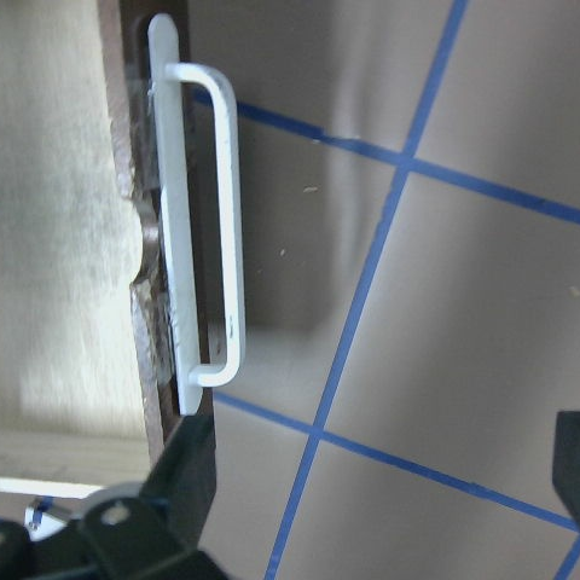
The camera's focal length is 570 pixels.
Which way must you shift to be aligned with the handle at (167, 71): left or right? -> left
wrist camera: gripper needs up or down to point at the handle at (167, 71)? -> up
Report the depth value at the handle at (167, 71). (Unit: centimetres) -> roughly 26 cm
